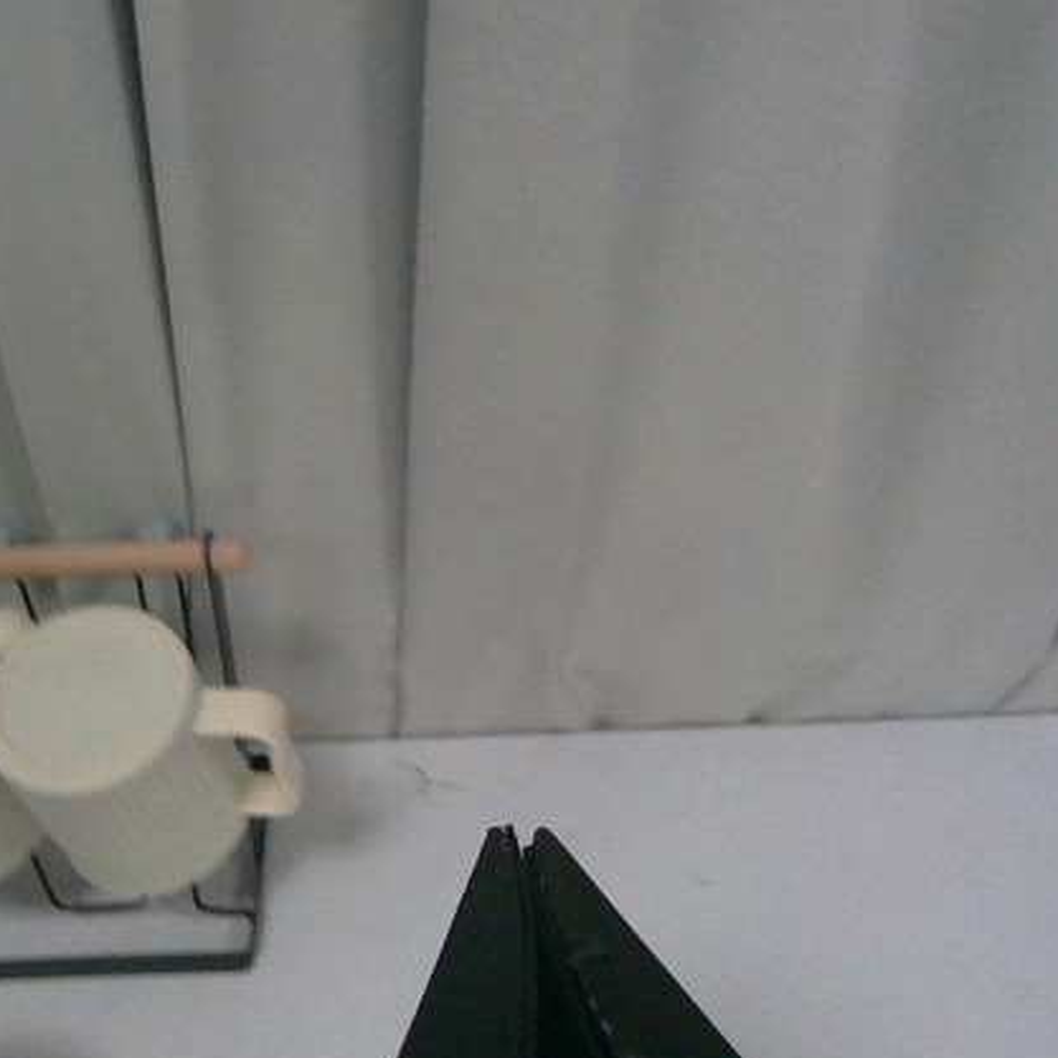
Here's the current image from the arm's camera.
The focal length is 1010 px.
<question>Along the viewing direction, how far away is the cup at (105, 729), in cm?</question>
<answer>33.8</answer>
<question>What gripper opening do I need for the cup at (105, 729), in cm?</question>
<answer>7.4</answer>
